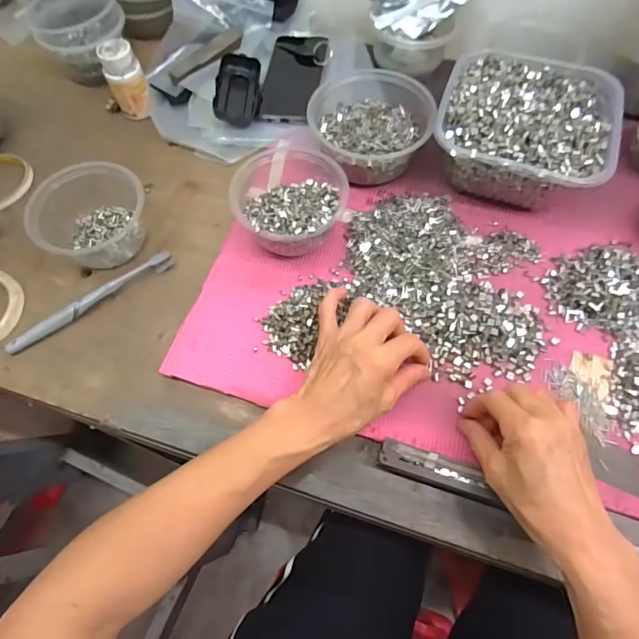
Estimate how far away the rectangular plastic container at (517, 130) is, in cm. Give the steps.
Edges: (434, 130), (621, 130)
True size across the view ~ 20.7 cm
Apparent size = 621 - 434 = 187 px
Focal length ~ 440 px
Distance = focal length * true size / apparent size = 440 * 20.7 / 187 = 48.7 cm
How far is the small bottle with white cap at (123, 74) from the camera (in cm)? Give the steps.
Edges: (109, 39), (143, 119)
True size across the view ~ 10.8 cm
Apparent size = sqrt((143 - 109)**2 + (119 - 39)**2) = 87 px
Distance = focal length * true size / apparent size = 440 * 10.8 / 87 = 54.6 cm
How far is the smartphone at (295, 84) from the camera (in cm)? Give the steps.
Edges: (307, 37), (281, 122)
True size across the view ~ 11.7 cm
Apparent size = sqrt((307 - 281)**2 + (122 - 37)**2) = 89 px
Distance = focal length * true size / apparent size = 440 * 11.7 / 89 = 57.8 cm
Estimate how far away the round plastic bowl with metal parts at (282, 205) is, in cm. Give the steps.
Edges: (228, 197), (348, 197)
True size across the view ~ 12.5 cm
Apparent size = 348 - 228 = 120 px
Distance = focal length * true size / apparent size = 440 * 12.5 / 120 = 45.8 cm
